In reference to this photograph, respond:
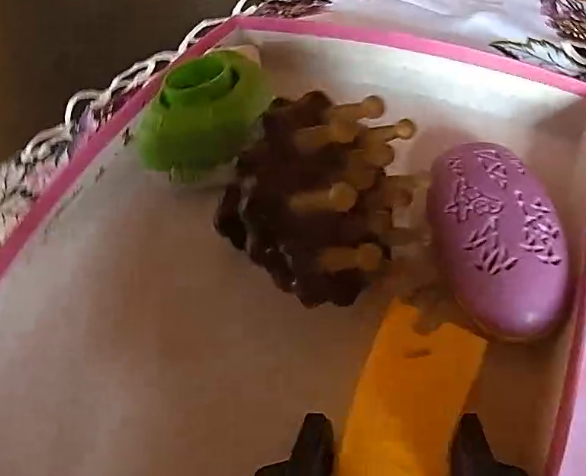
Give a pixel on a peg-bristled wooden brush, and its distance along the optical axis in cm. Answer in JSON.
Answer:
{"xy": [317, 205], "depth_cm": 11.7}

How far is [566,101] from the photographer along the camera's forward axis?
0.574 feet

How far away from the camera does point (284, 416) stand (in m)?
0.132

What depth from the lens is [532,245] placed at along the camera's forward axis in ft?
0.398

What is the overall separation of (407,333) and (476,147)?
81 mm

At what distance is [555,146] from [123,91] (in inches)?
9.49

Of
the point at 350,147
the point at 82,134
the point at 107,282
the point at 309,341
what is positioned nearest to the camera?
the point at 350,147

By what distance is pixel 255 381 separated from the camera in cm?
14.0

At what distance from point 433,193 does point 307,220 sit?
52 millimetres

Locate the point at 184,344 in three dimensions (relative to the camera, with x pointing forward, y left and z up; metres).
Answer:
(0.151, 0.037, -0.034)

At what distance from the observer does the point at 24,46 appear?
1.271ft

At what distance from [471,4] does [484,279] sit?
0.243 meters

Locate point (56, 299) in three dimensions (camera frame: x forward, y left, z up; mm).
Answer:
(173, 98, -21)

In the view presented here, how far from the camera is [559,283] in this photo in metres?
0.115

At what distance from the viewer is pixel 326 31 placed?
0.221m

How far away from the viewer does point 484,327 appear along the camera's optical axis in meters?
0.120

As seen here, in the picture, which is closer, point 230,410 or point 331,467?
point 331,467

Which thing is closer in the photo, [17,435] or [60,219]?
[17,435]

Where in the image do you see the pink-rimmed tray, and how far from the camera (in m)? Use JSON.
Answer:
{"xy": [577, 333], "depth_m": 0.103}
